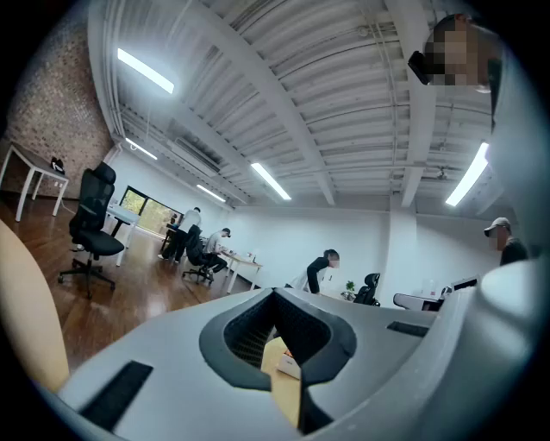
How much distance separates the camera from the spot at pixel column 304, row 187?
Approx. 10.4 feet
Is the spot at pixel column 167, row 164 further away from the camera than the spot at pixel column 312, row 254? Write 1 for yes and 0 for no.
1
Okay, the spot at pixel column 358, row 135 versus the spot at pixel column 338, row 189: which one's closer to the camera?
The spot at pixel column 358, row 135
So how far away from us is the spot at pixel column 251, row 258 in this picture?
Approx. 10.2 feet
From this vantage point, how far off is the spot at pixel column 246, row 162?
Approx. 9.3 feet
What's the as-the-crow-flies distance from the spot at pixel column 251, row 258 to the spot at pixel column 167, row 164?
Approx. 13.3 feet
